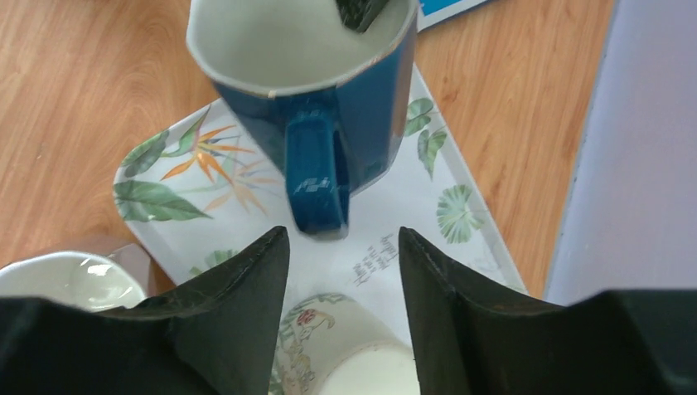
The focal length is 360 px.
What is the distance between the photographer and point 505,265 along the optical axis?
45.2 centimetres

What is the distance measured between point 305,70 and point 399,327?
320 millimetres

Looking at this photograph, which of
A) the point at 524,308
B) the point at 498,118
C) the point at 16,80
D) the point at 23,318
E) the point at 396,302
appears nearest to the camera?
the point at 23,318

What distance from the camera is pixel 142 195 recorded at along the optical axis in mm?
288

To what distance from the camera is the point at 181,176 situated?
30.0 cm

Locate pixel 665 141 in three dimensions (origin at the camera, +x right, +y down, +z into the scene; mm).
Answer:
(400, -71, 446)

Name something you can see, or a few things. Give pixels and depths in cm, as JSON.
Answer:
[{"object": "white printed cup", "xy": [364, 373], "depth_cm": 25.4}]

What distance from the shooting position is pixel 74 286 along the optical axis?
0.710 feet

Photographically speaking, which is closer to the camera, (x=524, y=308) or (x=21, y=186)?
(x=524, y=308)

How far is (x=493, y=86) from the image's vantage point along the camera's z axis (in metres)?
0.443

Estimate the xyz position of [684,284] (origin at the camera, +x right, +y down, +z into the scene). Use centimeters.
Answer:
(37.1, 9.6, 39.2)

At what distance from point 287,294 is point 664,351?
33.2 cm

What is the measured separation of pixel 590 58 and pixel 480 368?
0.611 meters

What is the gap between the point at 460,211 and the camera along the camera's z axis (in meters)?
0.424

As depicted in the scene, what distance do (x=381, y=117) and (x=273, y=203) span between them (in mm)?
215

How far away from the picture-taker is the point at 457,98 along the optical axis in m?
0.420

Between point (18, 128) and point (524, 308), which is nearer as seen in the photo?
point (524, 308)

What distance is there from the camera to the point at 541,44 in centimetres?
47.4
